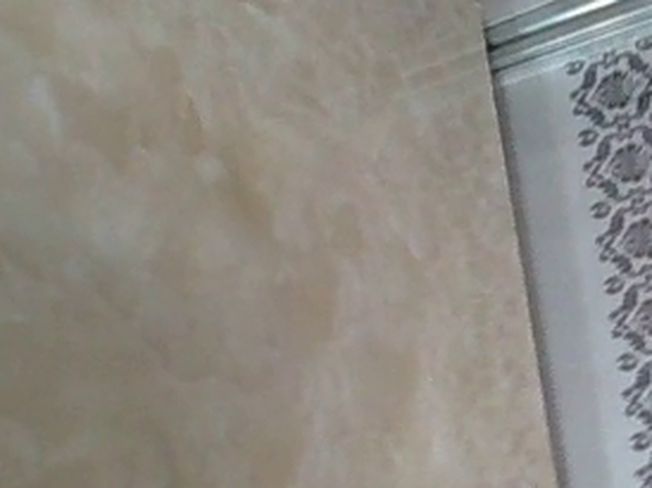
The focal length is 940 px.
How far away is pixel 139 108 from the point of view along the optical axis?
330mm

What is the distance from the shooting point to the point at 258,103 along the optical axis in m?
0.400

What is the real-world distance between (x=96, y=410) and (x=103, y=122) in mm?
96

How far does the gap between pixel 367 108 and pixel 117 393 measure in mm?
256

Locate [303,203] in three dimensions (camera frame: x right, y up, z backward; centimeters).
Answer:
(-1.0, 1.7, -41.2)

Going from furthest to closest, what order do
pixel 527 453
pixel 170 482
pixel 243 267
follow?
1. pixel 527 453
2. pixel 243 267
3. pixel 170 482

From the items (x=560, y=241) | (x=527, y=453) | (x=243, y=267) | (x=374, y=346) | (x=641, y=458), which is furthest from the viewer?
(x=560, y=241)

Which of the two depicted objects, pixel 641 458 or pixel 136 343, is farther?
pixel 641 458

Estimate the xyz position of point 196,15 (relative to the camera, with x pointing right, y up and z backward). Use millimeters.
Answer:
(-50, 88, -376)

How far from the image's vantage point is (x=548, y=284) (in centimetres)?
73.5

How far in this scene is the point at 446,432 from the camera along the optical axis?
484 millimetres

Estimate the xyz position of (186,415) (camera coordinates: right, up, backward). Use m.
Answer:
(-0.046, -0.057, -0.308)

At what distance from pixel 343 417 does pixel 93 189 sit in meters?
0.156

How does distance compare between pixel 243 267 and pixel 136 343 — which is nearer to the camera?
pixel 136 343

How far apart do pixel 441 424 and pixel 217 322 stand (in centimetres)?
18.6

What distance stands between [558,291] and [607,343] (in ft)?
0.188

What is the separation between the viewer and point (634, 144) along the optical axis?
0.725 m

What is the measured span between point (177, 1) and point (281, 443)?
17.2 cm

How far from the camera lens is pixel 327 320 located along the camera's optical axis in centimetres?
40.6

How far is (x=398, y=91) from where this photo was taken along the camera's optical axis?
53.8 centimetres

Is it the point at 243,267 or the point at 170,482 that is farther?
the point at 243,267

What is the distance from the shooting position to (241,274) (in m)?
0.357

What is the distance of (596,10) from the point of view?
0.739 metres
